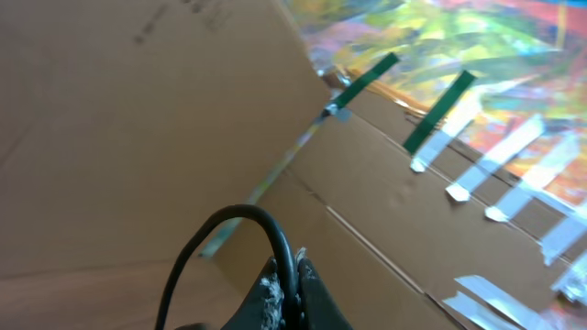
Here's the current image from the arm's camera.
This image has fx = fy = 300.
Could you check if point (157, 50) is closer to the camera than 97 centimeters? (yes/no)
yes
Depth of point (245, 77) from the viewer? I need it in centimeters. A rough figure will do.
approx. 69 centimeters
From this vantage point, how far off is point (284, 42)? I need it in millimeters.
approx. 712 millimeters
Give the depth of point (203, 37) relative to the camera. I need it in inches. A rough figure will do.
approx. 22 inches
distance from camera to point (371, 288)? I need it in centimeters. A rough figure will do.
approx. 90 centimeters
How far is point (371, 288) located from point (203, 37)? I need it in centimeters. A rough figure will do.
approx. 81 centimeters
